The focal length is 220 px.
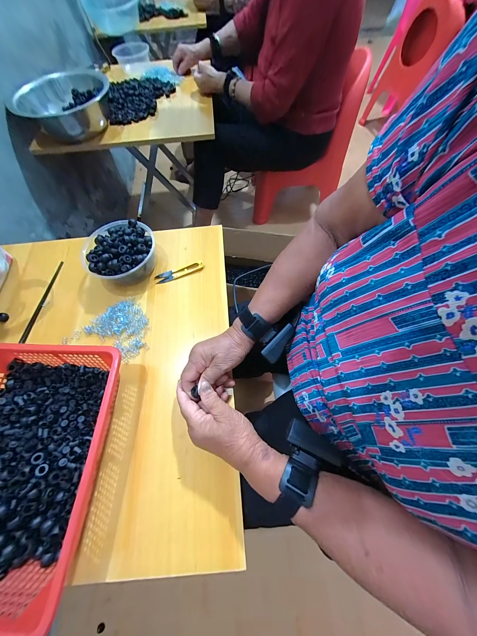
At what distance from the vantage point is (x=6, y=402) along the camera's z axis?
0.331m

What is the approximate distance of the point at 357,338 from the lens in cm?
21.6

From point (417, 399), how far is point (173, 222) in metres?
1.310

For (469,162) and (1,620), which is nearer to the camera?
(469,162)

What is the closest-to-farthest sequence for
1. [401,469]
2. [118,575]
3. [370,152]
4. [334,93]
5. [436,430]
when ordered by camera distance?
[436,430]
[401,469]
[370,152]
[118,575]
[334,93]

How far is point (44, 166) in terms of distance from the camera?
70.7 centimetres

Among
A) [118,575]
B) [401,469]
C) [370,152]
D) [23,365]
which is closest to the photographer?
[401,469]

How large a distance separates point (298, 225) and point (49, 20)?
45.69 inches

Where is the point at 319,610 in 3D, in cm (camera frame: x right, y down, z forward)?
(22.9, 82.4, 60.7)

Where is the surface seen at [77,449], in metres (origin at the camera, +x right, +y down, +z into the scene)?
(-0.240, 0.196, 0.320)

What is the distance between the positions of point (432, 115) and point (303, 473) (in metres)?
0.343

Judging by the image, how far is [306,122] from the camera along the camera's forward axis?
0.736m

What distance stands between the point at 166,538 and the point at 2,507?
216mm

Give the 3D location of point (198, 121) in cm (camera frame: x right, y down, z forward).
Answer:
(-14.4, -71.1, 78.0)

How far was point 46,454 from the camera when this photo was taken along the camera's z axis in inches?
12.25

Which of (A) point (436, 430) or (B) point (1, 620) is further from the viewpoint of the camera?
(B) point (1, 620)

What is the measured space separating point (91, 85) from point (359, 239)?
0.939 m

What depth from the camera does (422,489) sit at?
0.543 ft

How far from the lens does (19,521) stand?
28.1cm

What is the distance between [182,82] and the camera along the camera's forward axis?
2.520 feet

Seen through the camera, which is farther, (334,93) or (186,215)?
(186,215)

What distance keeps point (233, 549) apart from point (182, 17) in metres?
1.825

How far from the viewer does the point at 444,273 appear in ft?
0.472
